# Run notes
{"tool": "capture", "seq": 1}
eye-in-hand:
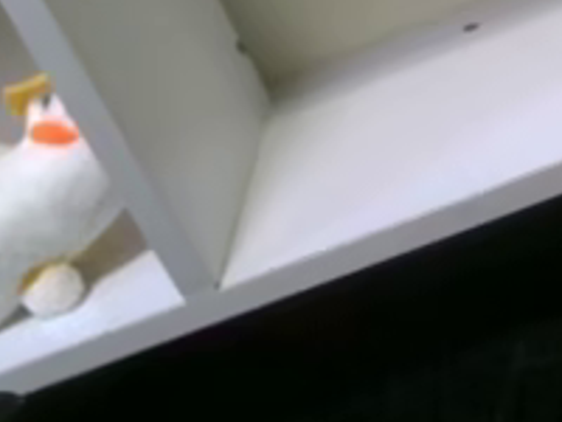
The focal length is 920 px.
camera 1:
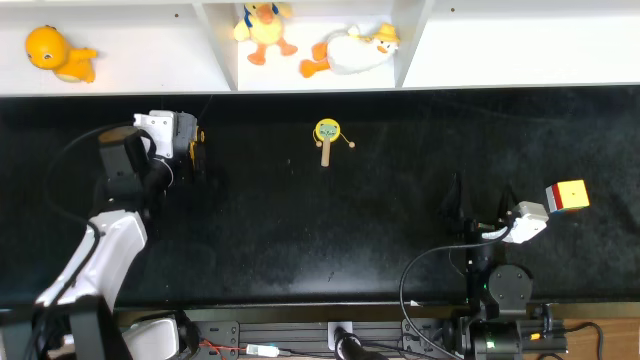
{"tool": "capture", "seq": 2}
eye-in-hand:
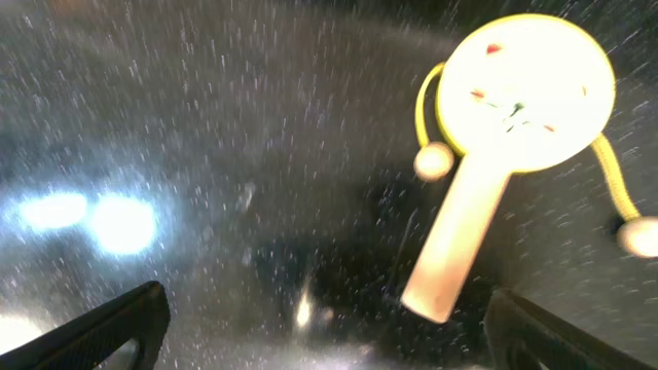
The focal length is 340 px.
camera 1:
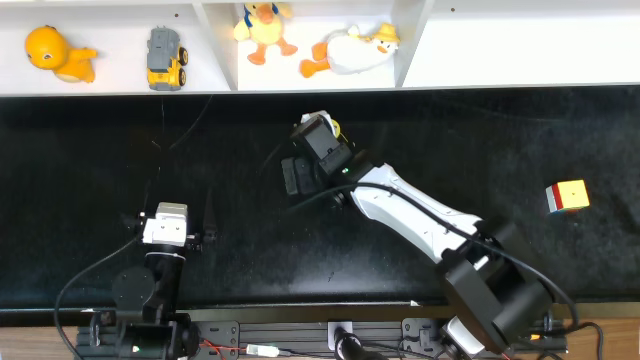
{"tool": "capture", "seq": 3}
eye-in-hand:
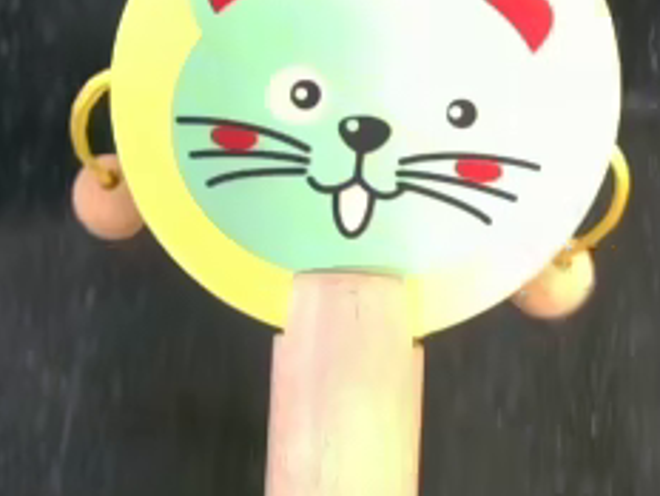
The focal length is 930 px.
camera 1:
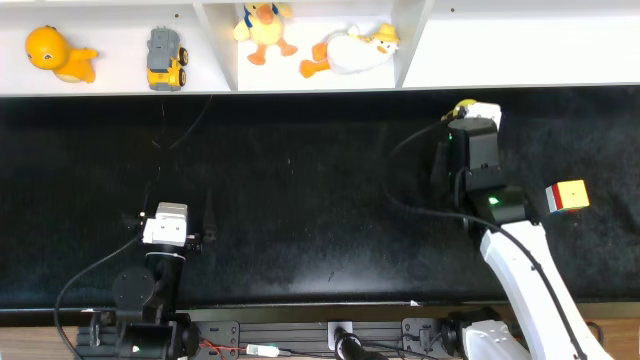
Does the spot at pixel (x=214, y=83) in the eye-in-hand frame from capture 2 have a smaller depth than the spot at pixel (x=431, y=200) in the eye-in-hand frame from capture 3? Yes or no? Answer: No
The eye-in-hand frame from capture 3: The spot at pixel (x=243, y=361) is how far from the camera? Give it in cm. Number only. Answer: 22.8
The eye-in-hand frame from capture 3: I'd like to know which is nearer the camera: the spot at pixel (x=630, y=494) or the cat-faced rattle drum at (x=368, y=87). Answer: cat-faced rattle drum at (x=368, y=87)
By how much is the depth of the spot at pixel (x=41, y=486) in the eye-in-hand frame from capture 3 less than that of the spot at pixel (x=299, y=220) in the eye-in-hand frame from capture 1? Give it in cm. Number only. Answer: 13.5
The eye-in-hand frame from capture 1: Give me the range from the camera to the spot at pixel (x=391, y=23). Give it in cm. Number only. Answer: 47.1
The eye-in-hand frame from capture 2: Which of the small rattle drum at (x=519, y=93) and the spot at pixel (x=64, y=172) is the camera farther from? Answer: spot at pixel (x=64, y=172)
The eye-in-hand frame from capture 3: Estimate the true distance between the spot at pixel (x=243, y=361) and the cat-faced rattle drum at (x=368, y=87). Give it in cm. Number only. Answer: 14.4
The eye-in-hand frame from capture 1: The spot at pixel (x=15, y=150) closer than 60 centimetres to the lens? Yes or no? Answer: Yes
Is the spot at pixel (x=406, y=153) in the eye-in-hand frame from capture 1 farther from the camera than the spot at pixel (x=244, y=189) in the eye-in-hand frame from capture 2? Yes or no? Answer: Yes
